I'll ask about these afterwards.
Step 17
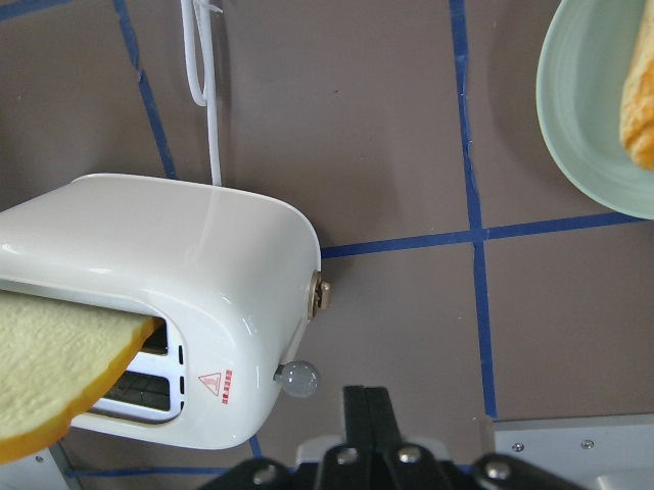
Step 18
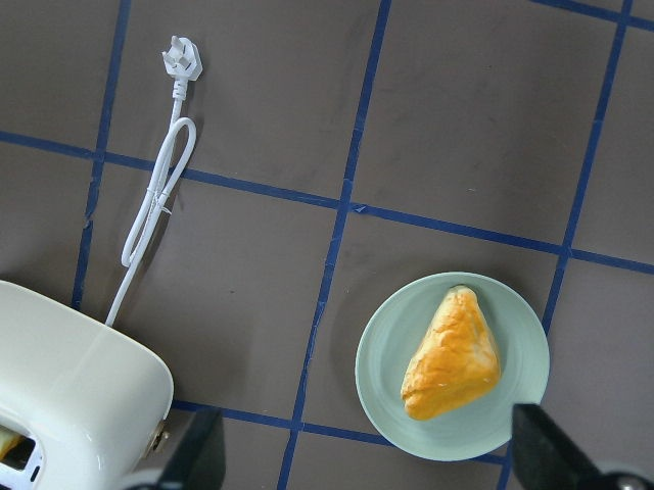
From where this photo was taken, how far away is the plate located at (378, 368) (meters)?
roughly 0.489 metres
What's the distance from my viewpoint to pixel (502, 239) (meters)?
roughly 0.487 metres
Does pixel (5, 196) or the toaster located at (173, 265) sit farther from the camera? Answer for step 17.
pixel (5, 196)
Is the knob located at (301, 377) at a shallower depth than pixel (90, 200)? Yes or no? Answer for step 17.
yes
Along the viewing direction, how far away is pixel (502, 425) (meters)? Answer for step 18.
roughly 0.495 metres
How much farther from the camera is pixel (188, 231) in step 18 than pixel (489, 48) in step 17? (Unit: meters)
0.146 metres
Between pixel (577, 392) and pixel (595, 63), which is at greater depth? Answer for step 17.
pixel (577, 392)
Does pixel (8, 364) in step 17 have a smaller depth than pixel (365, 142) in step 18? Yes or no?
yes
